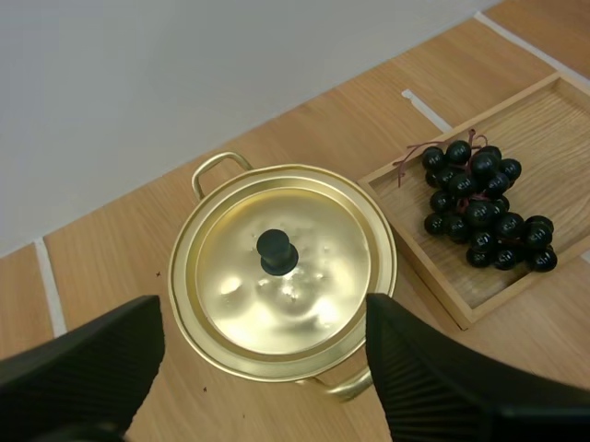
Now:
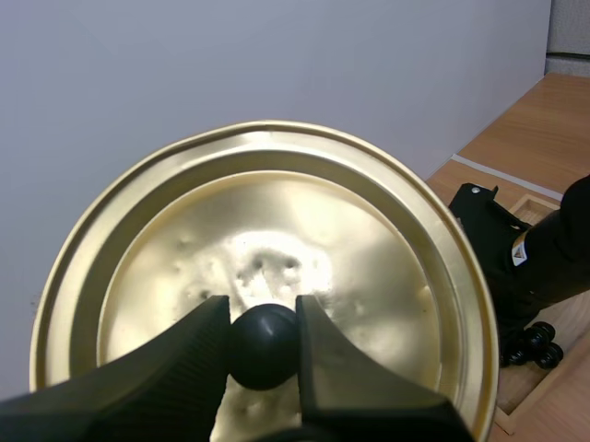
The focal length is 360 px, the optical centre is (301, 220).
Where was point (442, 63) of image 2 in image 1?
out of view
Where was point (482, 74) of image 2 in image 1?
out of view
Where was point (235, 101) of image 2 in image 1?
out of view
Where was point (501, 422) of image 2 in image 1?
[461, 314]
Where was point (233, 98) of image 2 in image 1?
out of view
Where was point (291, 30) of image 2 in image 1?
out of view
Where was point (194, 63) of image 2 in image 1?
out of view
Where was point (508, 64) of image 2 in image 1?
out of view
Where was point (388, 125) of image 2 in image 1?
out of view
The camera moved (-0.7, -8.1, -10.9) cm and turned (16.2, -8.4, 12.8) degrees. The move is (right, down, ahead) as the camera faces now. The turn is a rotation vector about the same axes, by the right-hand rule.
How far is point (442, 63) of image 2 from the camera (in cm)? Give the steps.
In image 1: out of view, so can't triangulate
Depth ≈ 49.9 cm
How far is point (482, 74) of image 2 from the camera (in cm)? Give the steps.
In image 1: out of view, so can't triangulate
Depth ≈ 56.0 cm
